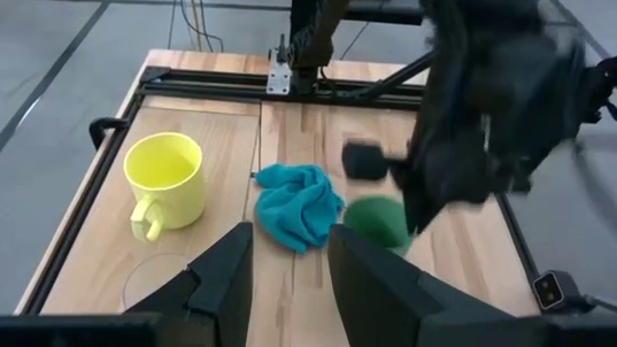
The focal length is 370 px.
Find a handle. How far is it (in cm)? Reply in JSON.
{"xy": [144, 205], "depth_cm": 38.9}
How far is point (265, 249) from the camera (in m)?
0.604
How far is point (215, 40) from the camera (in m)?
2.558
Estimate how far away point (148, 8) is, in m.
2.791
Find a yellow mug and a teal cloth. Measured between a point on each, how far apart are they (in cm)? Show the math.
Yellow mug: at (164, 171), depth ≈ 45.8 cm
Teal cloth: at (299, 205), depth ≈ 58.9 cm
Difference across the image ≈ 18.7 cm
Depth difference = 58.9 − 45.8 = 13.1 cm
Distance = √(difference across the image² + depth difference²) = √(18.7² + 13.1²) = 22.8 cm
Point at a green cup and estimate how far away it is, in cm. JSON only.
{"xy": [373, 217], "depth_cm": 46.4}
